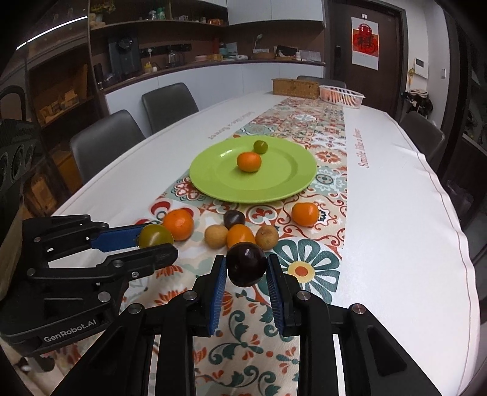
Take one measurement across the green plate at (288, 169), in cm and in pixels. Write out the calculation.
Real span: about 21.6 cm
Edge pixels: (189, 169), (316, 169)
Span in pixels = 316 - 189 = 127 px
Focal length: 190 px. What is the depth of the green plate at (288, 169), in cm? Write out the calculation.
Depth = focal length * real span / span in pixels = 190 * 21.6 / 127 = 32.3 cm
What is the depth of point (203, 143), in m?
0.446
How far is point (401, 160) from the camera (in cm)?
35.9
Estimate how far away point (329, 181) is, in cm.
29.9
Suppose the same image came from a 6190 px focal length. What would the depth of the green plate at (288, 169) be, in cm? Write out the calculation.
Depth = focal length * real span / span in pixels = 6190 * 21.6 / 127 = 1052.8 cm
